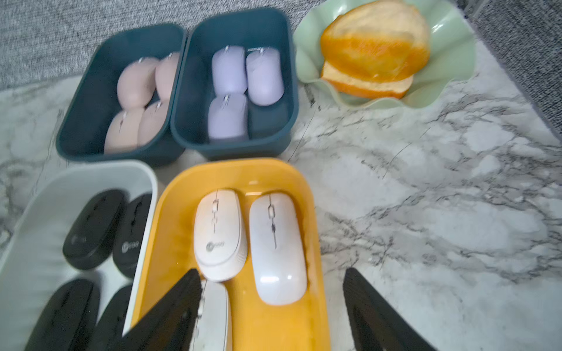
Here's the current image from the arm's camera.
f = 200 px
In this image, the pale green wavy plate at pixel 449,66 sits on the gripper's right.
In this image, the black mouse at pixel 88,242 sits on the gripper's left.
In this image, the yellow box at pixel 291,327 sits on the gripper's right.
In the gripper's frame, the pale green wavy plate sits relative to its pointing line, up or down, at 87 millimeters up.
The yellow box lies at roughly 206 millimeters from the camera.
